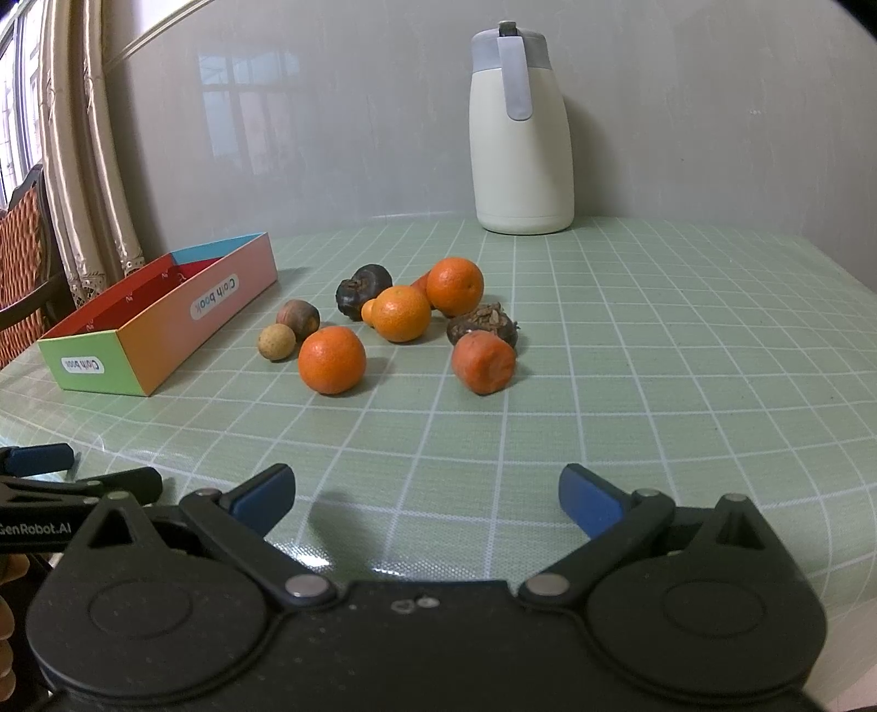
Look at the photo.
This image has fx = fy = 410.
The horizontal direction the grey handle must move in the image to reach the round orange mandarin is left.
Pushing the round orange mandarin to the grey handle moves it, in depth from the camera, farther
The vertical direction in the picture that takes the grey handle to the blackish round fruit at (x=362, y=291) is down.
Considering only the image's vertical axis, the way the grey handle lies from the round orange mandarin is up.
The side of the image the grey handle must move toward to reach the small tan ball-shaped fruit at (x=277, y=341) is the left.
If the blackish round fruit at (x=362, y=291) were picked up and set down at the grey handle, it would have traveled across the image to the right.
the on-screen vertical direction for getting the small tan ball-shaped fruit at (x=277, y=341) to the grey handle is up
